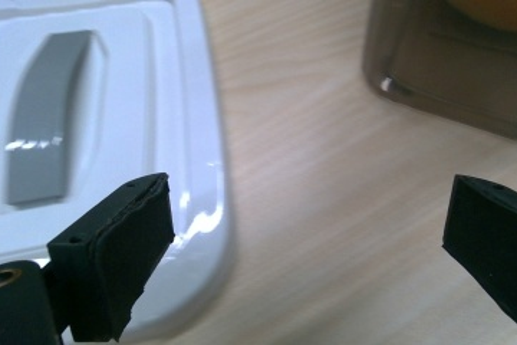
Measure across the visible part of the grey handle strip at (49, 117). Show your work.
True size ~ 2.7 cm
Edge pixels: (15, 112), (68, 120)
Size in pixels = sqrt((68 - 15)**2 + (120 - 112)**2) = 54 px
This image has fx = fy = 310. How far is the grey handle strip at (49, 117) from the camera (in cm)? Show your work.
Depth = focal length * true size / size in pixels = 310 * 2.7 / 54 = 15.5 cm
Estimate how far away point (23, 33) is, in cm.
21.0
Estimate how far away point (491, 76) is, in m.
0.191
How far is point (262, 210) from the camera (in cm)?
15.2
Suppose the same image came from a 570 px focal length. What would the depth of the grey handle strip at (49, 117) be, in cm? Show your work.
Depth = focal length * true size / size in pixels = 570 * 2.7 / 54 = 28.5 cm
